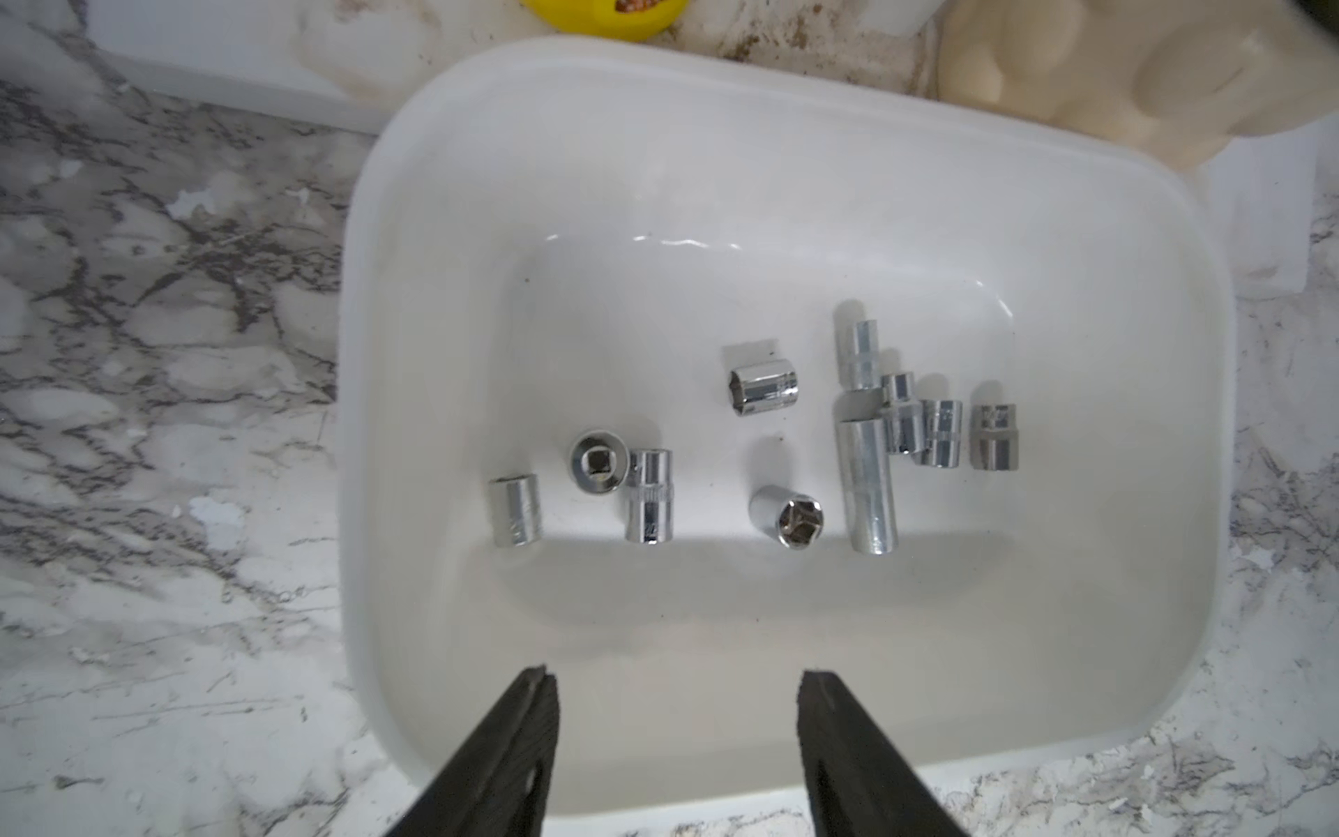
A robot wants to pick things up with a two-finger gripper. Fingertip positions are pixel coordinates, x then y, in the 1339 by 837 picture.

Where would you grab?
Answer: [[555, 464], [642, 455]]

